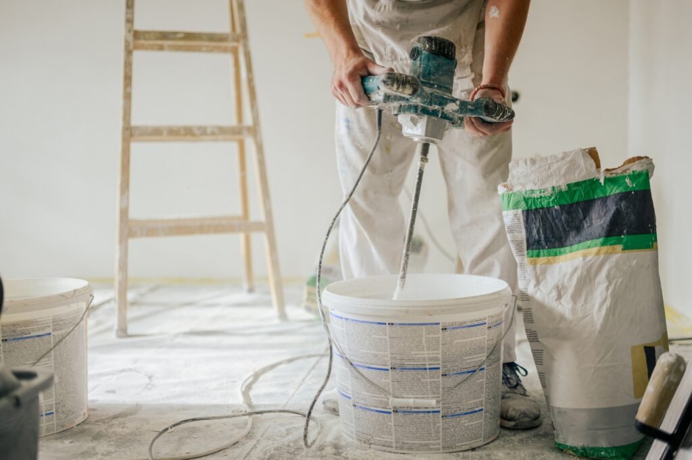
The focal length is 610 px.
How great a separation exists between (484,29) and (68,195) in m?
2.39

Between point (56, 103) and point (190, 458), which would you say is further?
point (56, 103)

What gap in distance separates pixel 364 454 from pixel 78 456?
1.58 feet

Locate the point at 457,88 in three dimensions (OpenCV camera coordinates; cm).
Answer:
(24, -30, 132)

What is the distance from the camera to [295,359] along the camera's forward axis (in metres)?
1.64

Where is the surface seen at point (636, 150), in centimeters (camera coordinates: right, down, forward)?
(117, -32, 247)

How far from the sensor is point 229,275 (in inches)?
118

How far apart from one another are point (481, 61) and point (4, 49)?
259 centimetres

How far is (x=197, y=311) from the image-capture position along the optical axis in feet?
7.73

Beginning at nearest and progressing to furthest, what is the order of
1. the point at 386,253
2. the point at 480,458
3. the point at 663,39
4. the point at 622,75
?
the point at 480,458, the point at 386,253, the point at 663,39, the point at 622,75

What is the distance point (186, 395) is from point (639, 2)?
2.19 meters

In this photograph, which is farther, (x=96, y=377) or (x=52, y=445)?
(x=96, y=377)

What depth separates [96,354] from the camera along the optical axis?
1.76 m

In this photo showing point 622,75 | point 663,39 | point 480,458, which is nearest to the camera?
point 480,458

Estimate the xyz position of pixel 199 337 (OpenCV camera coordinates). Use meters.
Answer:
(-0.46, 0.34, 1.95)

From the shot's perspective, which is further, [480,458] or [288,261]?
[288,261]

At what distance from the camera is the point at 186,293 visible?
8.96 feet

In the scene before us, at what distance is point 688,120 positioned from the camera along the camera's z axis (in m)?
1.77

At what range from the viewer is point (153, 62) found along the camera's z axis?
9.59 feet

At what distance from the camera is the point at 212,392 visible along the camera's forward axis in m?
1.39

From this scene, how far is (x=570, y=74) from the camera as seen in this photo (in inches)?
103

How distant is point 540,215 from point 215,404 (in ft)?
2.53

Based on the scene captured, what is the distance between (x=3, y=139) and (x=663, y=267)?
2959 millimetres
